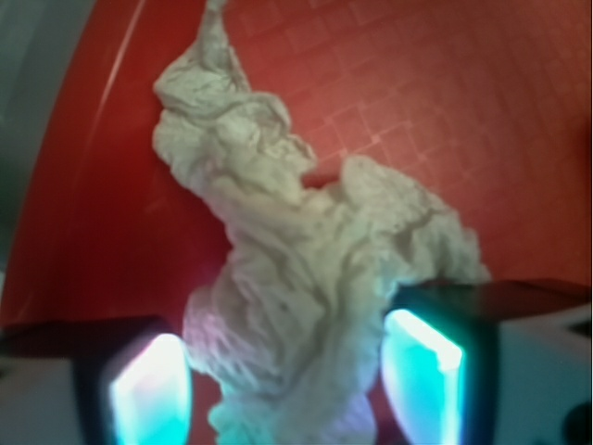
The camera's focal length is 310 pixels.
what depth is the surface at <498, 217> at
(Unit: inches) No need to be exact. roughly 3 inches
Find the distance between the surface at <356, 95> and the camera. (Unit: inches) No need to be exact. roughly 3 inches
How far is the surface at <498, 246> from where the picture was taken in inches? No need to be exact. roughly 3 inches
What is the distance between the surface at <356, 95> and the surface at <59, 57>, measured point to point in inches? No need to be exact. roughly 3 inches
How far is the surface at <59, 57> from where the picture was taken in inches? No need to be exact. roughly 3 inches
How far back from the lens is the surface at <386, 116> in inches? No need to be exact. roughly 3 inches
